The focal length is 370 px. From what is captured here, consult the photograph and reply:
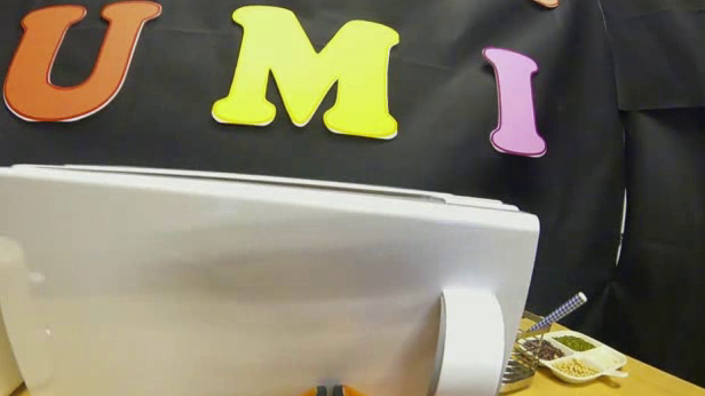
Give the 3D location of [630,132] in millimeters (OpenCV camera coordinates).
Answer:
(806, -238, 828)

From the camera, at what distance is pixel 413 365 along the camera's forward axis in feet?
0.443

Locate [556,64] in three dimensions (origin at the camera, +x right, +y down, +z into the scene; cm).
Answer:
(53.3, -40.8, 79.7)

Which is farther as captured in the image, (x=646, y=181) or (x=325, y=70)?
(x=646, y=181)

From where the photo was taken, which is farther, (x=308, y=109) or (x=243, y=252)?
(x=308, y=109)

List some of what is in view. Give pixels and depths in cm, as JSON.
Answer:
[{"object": "white microwave door", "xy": [211, 302], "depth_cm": 13.6}]

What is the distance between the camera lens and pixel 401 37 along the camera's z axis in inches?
27.40

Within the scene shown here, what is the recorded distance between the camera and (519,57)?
74.9cm

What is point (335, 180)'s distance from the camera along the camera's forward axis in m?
0.643

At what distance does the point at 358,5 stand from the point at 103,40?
516 mm

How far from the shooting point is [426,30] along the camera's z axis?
2.338 ft

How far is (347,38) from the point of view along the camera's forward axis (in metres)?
0.664

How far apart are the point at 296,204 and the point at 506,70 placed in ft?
2.564

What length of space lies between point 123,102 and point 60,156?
6.19 inches

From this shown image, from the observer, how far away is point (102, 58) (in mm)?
513

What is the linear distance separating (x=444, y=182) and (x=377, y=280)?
0.589 metres

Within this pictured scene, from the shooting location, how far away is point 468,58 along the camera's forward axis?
73.2cm

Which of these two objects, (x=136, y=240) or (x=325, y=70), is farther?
(x=325, y=70)
